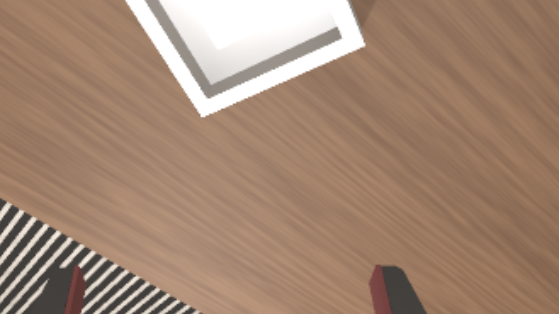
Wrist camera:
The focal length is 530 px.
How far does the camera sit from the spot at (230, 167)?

~296 mm

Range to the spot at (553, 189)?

~300 mm

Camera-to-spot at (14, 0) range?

~242 mm

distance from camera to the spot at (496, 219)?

~314 mm

